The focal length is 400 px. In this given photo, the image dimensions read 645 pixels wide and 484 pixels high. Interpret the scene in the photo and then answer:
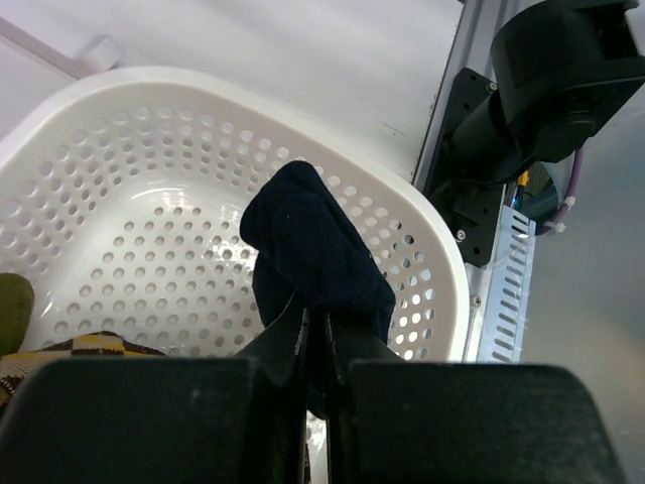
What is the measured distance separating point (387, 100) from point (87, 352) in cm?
30.6

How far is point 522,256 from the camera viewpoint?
1.149 feet

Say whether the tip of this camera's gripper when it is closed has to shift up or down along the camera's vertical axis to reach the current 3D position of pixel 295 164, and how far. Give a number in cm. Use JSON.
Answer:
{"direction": "up", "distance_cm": 4.5}

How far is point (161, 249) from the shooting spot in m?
0.26

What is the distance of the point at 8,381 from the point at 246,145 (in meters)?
0.16

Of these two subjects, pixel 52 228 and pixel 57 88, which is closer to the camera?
pixel 52 228

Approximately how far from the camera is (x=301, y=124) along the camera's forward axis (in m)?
0.22

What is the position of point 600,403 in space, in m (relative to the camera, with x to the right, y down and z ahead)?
(0.234, 0.135, 0.330)

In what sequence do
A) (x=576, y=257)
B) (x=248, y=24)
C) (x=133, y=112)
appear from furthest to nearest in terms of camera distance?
1. (x=576, y=257)
2. (x=248, y=24)
3. (x=133, y=112)

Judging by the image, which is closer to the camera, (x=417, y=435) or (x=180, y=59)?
(x=417, y=435)

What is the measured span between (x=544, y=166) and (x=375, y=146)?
0.19 metres

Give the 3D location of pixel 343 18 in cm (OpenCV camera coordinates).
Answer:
(1.9, -21.6, 37.6)

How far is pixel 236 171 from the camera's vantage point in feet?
0.85

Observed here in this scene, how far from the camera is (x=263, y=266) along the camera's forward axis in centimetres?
15.0

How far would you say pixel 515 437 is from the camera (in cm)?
3.1

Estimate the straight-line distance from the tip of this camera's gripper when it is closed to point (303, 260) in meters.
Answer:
0.04

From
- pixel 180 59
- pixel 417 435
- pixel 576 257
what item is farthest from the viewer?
pixel 576 257

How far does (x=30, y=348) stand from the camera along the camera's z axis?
21.5 centimetres

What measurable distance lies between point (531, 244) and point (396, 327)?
0.19 m

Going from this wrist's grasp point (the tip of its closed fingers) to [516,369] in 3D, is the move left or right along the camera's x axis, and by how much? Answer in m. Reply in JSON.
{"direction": "right", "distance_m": 0.020}

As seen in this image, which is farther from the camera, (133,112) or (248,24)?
(248,24)

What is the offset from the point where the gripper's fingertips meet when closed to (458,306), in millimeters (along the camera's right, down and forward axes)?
(76, 15, 65)

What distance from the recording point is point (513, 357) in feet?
1.03

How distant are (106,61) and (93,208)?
106 mm

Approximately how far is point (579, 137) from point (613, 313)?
0.20 m

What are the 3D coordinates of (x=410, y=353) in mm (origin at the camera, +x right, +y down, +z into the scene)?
(52, 65, 235)

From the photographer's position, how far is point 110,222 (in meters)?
0.25
